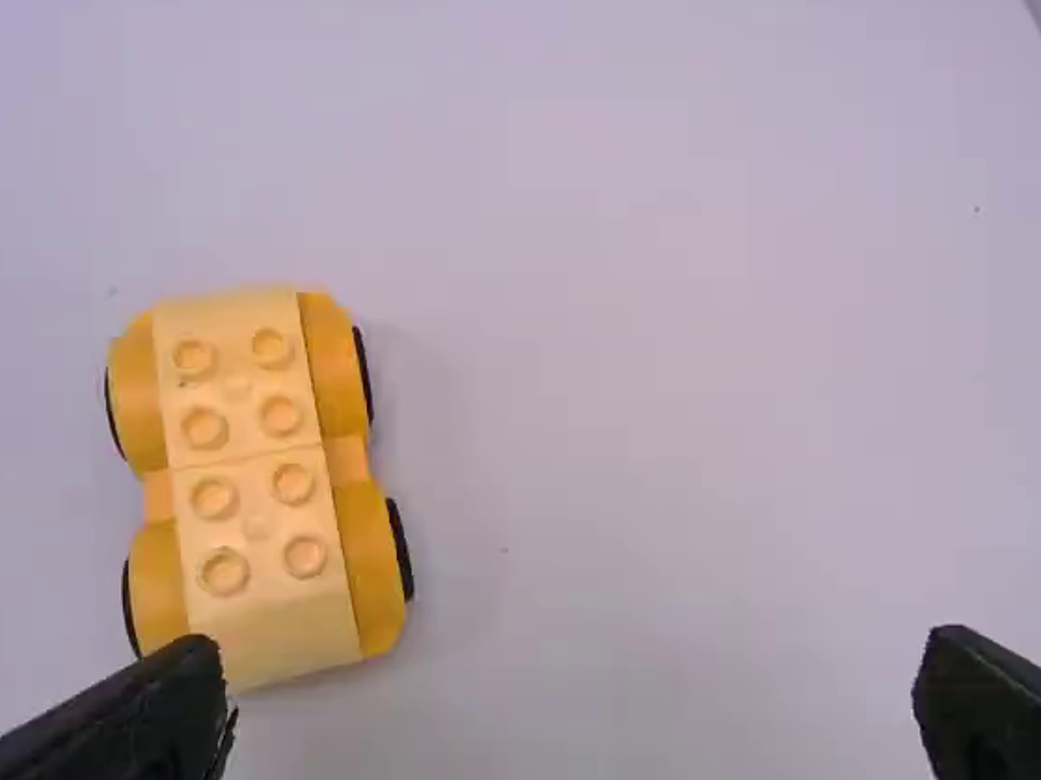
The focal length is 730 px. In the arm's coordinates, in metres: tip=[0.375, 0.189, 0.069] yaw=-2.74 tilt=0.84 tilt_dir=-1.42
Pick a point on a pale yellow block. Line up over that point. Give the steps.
Pale yellow block: pixel (259, 537)
Going straight down, the gripper lands at: (468, 675)
Gap right in the image: about -0.051 m
Gap up in the image: about 0.027 m
Image right, in the arm's axes = (cos(yaw), sin(yaw)) = (cos(-2.74), sin(-2.74)) = (-0.920, -0.391)
Image up, in the arm's axes = (-sin(yaw), cos(yaw)) = (0.391, -0.920)
Move = gap right * image right + gap up * image up = -0.051 * (-0.920, -0.391) + 0.027 * (0.391, -0.920) = (0.057, -0.005) m
Target = tip + move = (0.375, 0.189) + (0.057, -0.005) = (0.432, 0.184) m
Distance to move = sqrt(0.057^2 + (-0.005)^2) = 0.057 m
Lined up already (within 0.02 m)? 0.057 >= 0.02, so no
